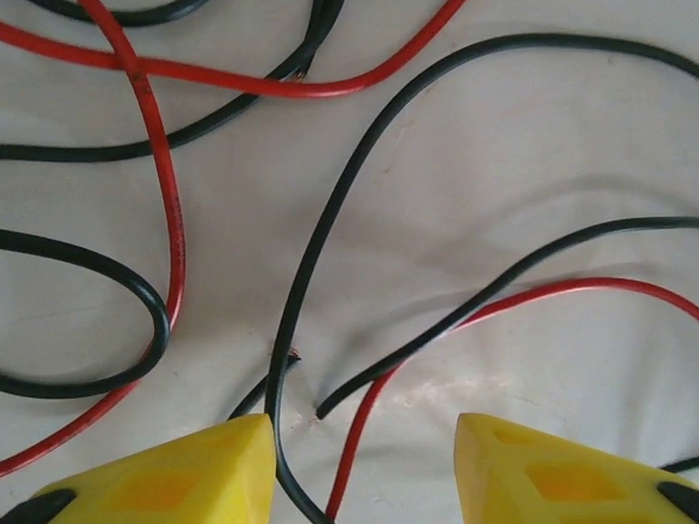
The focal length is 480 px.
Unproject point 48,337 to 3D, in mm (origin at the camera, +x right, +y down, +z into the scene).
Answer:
(-69, 17, 109)

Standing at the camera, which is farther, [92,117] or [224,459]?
[92,117]

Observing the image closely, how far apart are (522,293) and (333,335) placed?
2.10 inches

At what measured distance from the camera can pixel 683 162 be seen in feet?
0.431

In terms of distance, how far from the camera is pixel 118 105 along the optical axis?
10.1 cm

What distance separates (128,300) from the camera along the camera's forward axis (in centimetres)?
11.1

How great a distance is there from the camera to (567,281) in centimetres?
13.2

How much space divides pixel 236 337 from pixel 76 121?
0.196ft

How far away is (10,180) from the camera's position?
10.0 cm

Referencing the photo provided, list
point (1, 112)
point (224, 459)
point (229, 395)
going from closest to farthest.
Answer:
1. point (224, 459)
2. point (1, 112)
3. point (229, 395)

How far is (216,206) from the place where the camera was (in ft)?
0.360

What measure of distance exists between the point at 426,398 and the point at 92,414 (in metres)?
0.085

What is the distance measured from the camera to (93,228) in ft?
0.346

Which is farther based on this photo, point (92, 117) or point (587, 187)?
point (587, 187)

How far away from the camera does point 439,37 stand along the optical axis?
11.1 centimetres

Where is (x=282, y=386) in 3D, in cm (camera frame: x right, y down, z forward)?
(-1.7, 3.2, 12.3)

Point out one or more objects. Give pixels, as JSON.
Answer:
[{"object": "cables", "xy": [311, 263]}]

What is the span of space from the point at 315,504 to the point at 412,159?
98 millimetres
